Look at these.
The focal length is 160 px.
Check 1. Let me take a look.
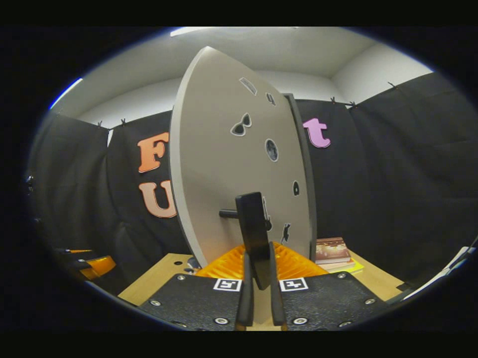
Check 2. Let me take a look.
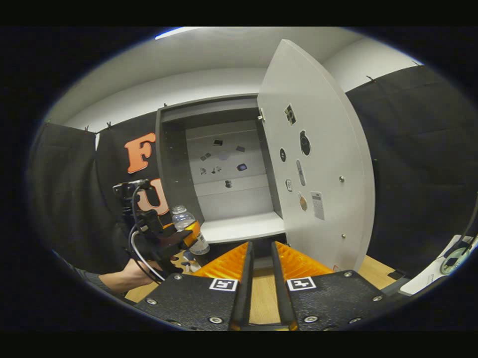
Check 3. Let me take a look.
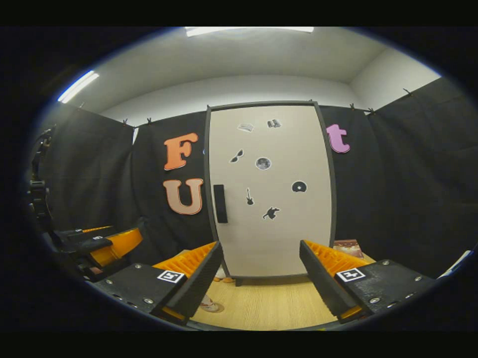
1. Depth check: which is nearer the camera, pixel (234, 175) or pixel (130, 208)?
pixel (234, 175)
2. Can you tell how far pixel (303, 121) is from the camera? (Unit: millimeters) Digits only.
393
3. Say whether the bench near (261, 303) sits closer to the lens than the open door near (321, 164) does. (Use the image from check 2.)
nope
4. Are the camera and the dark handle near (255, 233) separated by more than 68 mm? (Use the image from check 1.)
yep
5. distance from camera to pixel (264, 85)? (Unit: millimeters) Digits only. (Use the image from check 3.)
1542
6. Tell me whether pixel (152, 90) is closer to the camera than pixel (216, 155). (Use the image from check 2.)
nope
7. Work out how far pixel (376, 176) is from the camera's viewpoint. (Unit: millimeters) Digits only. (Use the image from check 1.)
859
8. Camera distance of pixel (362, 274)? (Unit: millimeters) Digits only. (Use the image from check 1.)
450
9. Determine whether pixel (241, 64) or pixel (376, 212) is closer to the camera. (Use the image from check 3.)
pixel (376, 212)
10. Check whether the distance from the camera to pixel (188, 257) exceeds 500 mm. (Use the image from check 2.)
yep
